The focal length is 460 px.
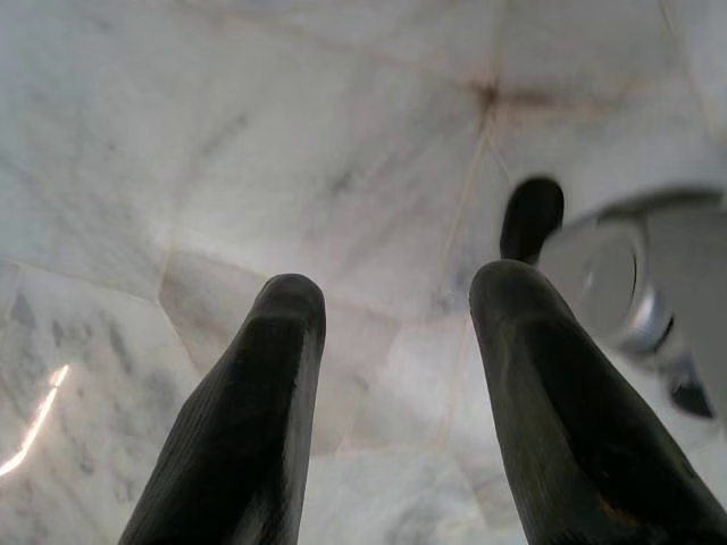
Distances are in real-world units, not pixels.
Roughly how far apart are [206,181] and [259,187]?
0.07 m

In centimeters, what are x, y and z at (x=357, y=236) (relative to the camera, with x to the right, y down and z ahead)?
(-1.3, -4.7, 63.5)

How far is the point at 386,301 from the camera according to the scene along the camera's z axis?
0.64 meters

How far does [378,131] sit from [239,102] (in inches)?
7.41

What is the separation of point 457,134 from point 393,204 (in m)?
0.12

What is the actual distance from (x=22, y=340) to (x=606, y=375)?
83.6 centimetres

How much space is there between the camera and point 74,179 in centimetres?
65.7

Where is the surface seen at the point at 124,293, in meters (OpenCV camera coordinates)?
(-0.345, 0.032, 0.654)

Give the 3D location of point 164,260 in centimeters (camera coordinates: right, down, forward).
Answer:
(-28.3, -1.5, 64.2)

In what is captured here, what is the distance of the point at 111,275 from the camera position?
654 millimetres

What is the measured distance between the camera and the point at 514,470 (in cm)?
9.0

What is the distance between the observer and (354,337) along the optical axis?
0.65 m

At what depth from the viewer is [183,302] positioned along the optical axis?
2.132ft

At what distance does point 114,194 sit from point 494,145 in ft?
1.74

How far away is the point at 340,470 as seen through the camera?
0.68 m

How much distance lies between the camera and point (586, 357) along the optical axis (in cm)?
6.8

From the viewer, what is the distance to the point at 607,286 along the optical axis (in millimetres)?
265

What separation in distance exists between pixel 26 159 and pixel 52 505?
1.740ft
